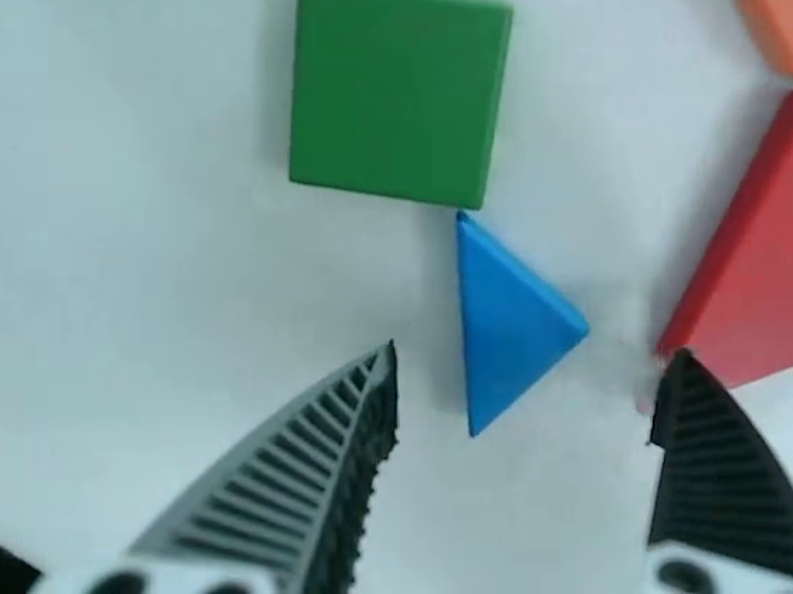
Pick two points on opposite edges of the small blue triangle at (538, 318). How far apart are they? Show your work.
Real size ≈ 2.4 cm
Edge pixels: (462, 324), (584, 315)
Size in pixels = √((584 - 462)² + (324 - 315)²) = 122 px
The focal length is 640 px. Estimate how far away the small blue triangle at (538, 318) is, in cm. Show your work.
Distance = focal length × real size / size in pixels = 640 × 2.4 / 122 = 12.6 cm
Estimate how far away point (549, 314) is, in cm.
12.5
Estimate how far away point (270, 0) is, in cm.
11.5
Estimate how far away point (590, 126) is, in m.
0.119
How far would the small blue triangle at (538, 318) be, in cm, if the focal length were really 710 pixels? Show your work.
Distance = focal length × real size / size in pixels = 710 × 2.4 / 122 = 14.0 cm
